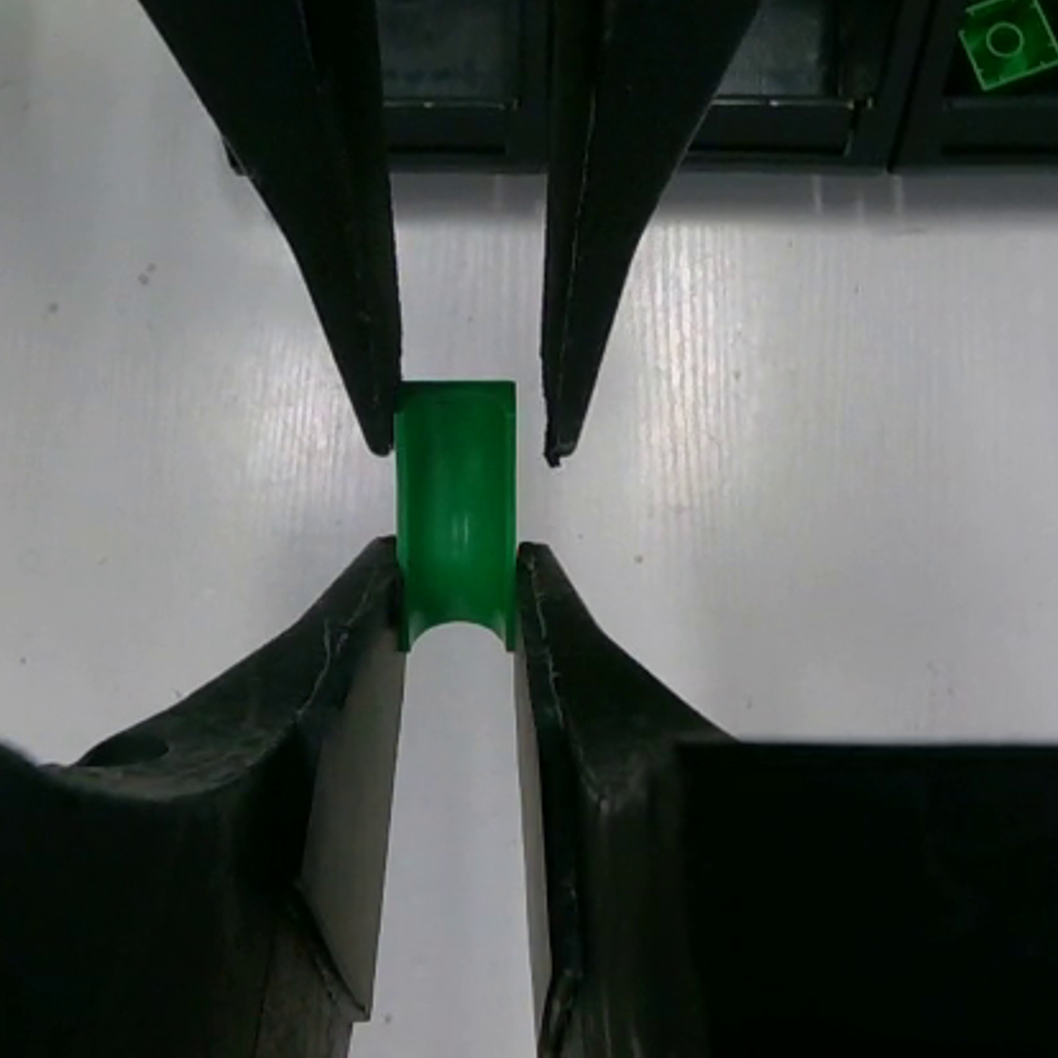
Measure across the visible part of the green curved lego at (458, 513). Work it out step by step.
Physical size ≈ 1.5 cm
Edge pixels: (399, 513), (514, 513)
Apparent size = 514 − 399 = 115 px
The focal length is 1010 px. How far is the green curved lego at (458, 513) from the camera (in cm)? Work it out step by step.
Depth = focal length × physical size / apparent size = 1010 × 1.5 / 115 = 13.2 cm
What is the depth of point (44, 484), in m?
0.390
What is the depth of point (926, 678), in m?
0.355
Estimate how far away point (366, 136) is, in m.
0.102
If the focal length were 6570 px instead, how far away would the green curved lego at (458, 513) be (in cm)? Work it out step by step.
Depth = focal length × physical size / apparent size = 6570 × 1.5 / 115 = 85.7 cm
